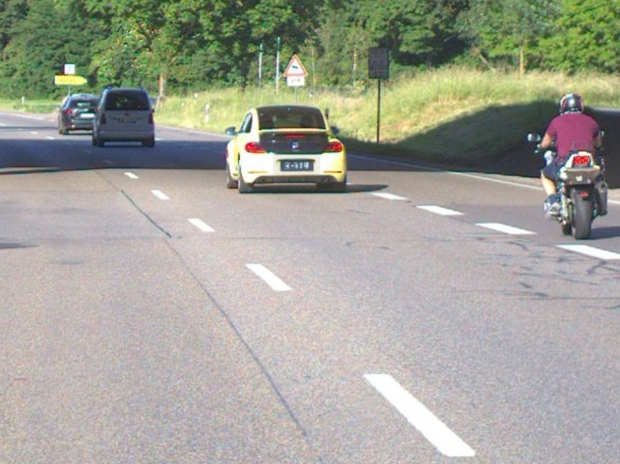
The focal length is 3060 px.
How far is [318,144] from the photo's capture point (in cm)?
4980

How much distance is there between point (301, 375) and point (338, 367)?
1.73ft

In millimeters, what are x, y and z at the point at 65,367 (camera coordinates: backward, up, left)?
(-17337, -767, 1388)

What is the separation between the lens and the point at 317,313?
22.0m

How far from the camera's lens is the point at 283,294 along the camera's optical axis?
948 inches

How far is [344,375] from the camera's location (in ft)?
55.9

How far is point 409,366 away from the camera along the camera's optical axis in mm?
17710

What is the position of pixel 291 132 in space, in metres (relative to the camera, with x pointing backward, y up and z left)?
(-50.19, 1.63, 0.31)

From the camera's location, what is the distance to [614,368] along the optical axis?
1751cm

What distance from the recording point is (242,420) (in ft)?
48.2

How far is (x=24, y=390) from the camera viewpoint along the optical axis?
16064mm

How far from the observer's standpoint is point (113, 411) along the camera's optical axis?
15000mm

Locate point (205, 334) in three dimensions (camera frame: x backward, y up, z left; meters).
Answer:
(-19.76, -0.66, 0.67)
